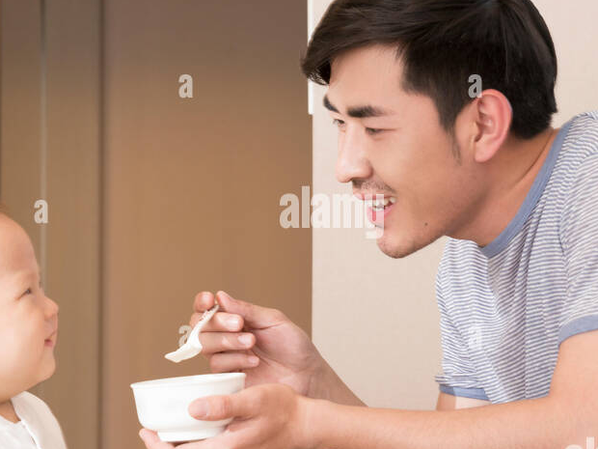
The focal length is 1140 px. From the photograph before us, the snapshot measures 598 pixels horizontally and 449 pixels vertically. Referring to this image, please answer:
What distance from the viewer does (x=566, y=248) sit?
1315 mm

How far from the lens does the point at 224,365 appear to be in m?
1.42

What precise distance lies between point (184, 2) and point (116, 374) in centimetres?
193

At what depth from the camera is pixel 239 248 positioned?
5.79 metres

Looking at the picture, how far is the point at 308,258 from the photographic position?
574cm

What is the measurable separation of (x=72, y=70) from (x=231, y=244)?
1177 millimetres

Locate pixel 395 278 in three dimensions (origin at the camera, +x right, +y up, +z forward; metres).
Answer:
(0.22, -0.12, 2.54)

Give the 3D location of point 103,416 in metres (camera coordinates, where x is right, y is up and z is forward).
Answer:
(-0.97, -0.95, 5.66)

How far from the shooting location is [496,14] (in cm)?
148

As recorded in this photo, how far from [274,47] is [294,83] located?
0.74 feet

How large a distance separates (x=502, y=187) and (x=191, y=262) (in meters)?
4.38

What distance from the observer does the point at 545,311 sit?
1394mm

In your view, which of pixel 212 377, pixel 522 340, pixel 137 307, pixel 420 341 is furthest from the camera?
pixel 137 307

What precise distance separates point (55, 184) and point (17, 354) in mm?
3705

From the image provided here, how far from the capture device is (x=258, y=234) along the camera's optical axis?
5791 mm

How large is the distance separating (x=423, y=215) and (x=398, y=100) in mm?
157

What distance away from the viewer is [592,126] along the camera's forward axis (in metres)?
1.37

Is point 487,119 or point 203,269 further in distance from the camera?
point 203,269

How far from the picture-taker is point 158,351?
5721mm

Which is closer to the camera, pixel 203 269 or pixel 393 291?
pixel 393 291

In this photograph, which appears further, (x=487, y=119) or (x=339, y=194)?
(x=339, y=194)

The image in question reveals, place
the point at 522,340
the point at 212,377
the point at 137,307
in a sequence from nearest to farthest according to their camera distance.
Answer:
1. the point at 212,377
2. the point at 522,340
3. the point at 137,307

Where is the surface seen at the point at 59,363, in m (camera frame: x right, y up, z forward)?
(-0.99, -0.57, 4.73)
